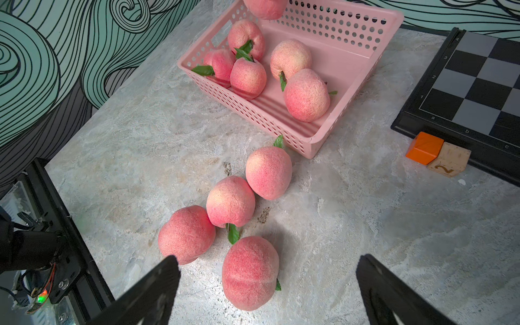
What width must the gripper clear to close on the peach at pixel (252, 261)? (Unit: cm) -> 6.9 centimetres
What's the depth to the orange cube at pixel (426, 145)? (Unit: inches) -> 10.0 inches
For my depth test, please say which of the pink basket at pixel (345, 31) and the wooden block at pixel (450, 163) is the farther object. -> the pink basket
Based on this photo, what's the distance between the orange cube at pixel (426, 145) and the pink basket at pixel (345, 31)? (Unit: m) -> 0.246 metres
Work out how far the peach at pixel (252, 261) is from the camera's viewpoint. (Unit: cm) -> 22.0 centimetres
